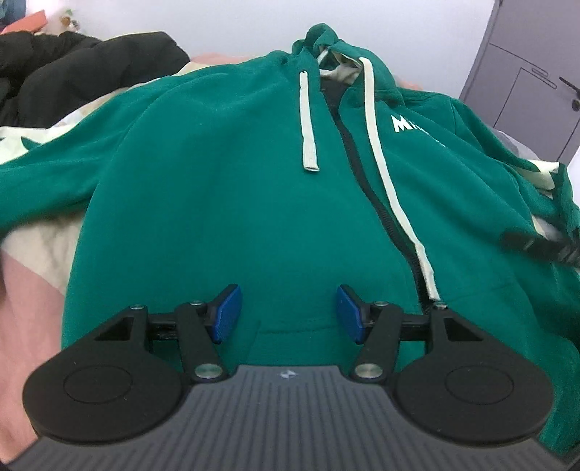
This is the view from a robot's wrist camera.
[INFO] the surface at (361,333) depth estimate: 4.1 inches.
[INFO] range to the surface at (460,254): 8.6 inches.
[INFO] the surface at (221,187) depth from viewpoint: 8.0 inches.
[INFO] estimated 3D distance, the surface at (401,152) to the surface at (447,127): 6.3 inches.
